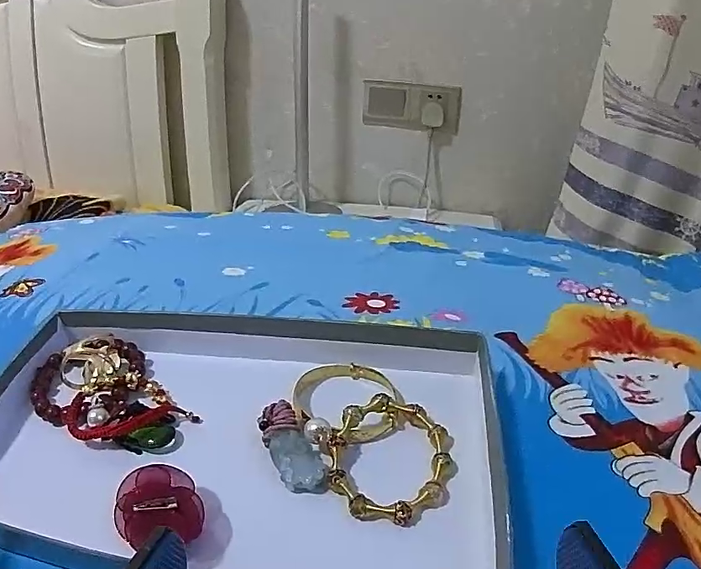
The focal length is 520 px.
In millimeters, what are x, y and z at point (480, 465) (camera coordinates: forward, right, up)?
(241, 65, -89)

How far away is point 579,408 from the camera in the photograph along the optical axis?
288 millimetres

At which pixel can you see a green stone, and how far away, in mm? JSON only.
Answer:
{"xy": [152, 439], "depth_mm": 252}

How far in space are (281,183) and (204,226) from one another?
53.3 cm

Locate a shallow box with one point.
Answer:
[500, 447]

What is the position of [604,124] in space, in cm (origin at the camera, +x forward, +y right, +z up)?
(62.0, 33.3, 23.2)

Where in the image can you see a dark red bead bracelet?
(44, 397)

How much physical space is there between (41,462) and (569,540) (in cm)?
27.2

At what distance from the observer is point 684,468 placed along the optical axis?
24.2 cm

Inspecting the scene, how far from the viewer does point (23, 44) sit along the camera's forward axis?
2.926 ft

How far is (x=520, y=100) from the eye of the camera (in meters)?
0.87

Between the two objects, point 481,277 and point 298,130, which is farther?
point 298,130

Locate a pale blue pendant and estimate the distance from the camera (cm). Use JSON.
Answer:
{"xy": [296, 464], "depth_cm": 23.2}

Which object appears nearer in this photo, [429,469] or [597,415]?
[429,469]

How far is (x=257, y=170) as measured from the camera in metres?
1.02

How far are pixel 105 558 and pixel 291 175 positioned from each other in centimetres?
90.5

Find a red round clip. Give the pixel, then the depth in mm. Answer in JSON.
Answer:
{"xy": [156, 503], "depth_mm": 198}

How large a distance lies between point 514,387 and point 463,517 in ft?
0.37

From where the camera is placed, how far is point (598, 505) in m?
0.22

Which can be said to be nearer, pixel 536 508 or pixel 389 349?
pixel 536 508

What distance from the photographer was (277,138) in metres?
0.98

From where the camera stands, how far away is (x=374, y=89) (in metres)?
0.91
